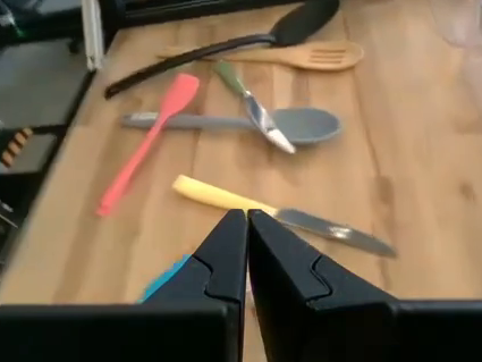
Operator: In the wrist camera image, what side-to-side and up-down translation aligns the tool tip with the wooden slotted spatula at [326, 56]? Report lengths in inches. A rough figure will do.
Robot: Move 5 inches to the right and 1 inch up to align with the wooden slotted spatula at [326, 56].
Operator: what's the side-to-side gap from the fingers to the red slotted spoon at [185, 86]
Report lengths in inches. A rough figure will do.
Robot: That's 2 inches to the left.
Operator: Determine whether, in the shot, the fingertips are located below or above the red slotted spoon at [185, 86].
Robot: In the shot, the fingertips are below the red slotted spoon at [185, 86].
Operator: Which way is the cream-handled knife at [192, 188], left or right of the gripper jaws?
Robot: left
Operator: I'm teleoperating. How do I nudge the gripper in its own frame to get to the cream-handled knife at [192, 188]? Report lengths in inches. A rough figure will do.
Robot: The hand-frame displacement from the fingertips to the cream-handled knife at [192, 188] is 1 inch to the left, 4 inches down and 10 inches forward.
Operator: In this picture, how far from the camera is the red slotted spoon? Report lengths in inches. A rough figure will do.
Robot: The depth is 18 inches.
